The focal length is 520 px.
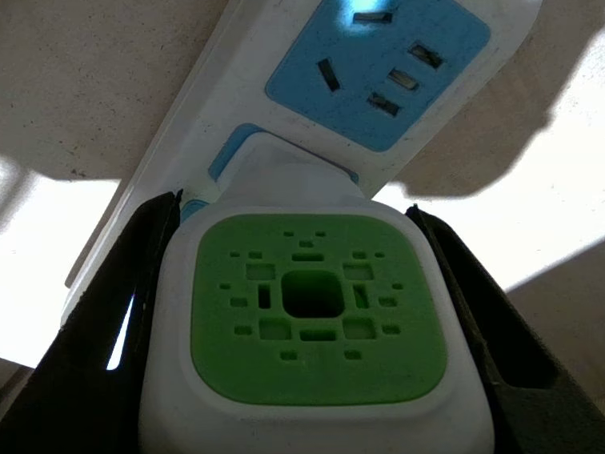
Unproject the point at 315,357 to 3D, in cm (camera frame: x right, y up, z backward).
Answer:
(0.2, -1.8, -7.2)

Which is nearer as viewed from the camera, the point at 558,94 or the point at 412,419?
the point at 412,419

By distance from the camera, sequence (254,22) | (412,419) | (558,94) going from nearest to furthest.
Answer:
1. (412,419)
2. (254,22)
3. (558,94)

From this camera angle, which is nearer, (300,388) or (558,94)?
(300,388)

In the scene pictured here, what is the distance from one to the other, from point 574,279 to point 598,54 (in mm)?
110

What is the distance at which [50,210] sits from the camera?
17.0 cm

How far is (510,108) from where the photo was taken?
0.166 m

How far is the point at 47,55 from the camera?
0.135 meters

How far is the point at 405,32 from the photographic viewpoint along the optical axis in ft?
0.395

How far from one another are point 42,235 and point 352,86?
0.123m

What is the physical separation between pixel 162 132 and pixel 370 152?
0.060 metres

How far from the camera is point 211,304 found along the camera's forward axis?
76 millimetres

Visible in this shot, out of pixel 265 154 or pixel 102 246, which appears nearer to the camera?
pixel 265 154

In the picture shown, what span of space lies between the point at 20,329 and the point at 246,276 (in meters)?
0.175

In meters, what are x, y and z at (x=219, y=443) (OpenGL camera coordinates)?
(-0.011, -0.027, -0.064)

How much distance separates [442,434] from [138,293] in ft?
0.173

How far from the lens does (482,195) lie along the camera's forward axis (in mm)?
191

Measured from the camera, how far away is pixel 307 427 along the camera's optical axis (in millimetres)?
65

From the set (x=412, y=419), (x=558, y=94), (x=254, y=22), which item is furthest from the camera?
(x=558, y=94)

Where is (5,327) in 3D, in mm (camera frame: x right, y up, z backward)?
(-128, -43, -208)

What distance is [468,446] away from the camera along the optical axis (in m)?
0.069

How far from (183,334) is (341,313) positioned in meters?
0.025

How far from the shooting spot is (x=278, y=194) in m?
0.101
